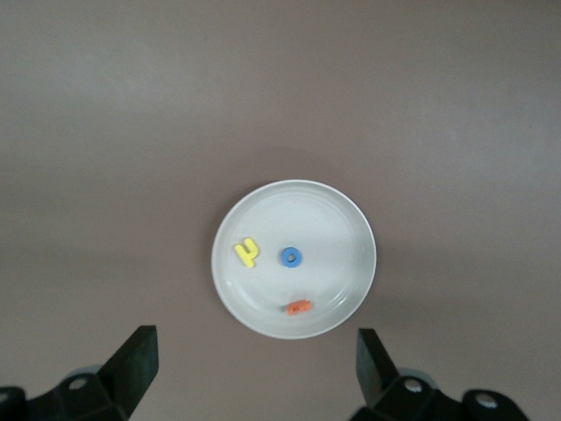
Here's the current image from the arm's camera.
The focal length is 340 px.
What's the distance to the beige plate at (323, 219) from the camera position? No need to be exact.
Answer:
16 in
I want to know how far the beige plate at (323, 219) is from point (447, 260). No need to be exact.
Answer:
7 in
What's the camera's distance to point (454, 198)? No need to be exact.
Answer:
17 in
I'd like to know the distance between point (43, 20) and point (454, 198). No need to be exact.
Answer:
21 in
What's the distance from my viewpoint to point (131, 309)? No need to be exact.
Answer:
17 in
